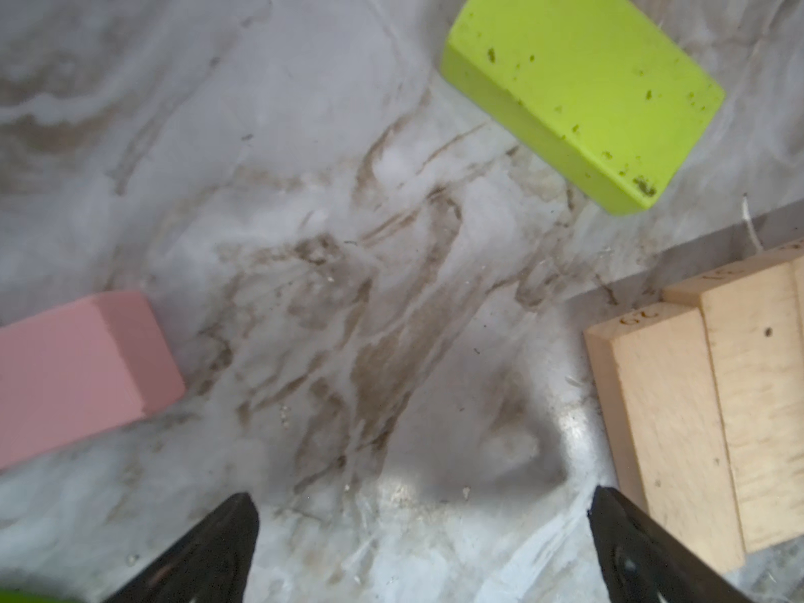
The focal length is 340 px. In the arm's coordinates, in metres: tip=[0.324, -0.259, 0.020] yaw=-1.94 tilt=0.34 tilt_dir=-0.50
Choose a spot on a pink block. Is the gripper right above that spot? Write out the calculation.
Pink block: pixel (51, 378)
Where the gripper would land: (420, 490)
Error right in the picture ≈ -0.087 m
Error up in the picture ≈ 0.039 m
Picture right, in the arm's axes = (cos(yaw), sin(yaw)) = (cos(-1.94), sin(-1.94)) = (-0.361, -0.933)
Picture up, in the arm's axes = (-sin(yaw), cos(yaw)) = (0.933, -0.361)
Move = error right × picture right + error up × picture up = -0.087 × (-0.361, -0.933) + 0.039 × (0.933, -0.361) = (0.068, 0.067) m
Goal = tip + move = (0.324, -0.259) + (0.068, 0.067) = (0.392, -0.192) m
Distance to move = √(0.068² + 0.067²) = 0.095 m
Lined up (within 0.02 m)? 0.095 ≥ 0.02, so no
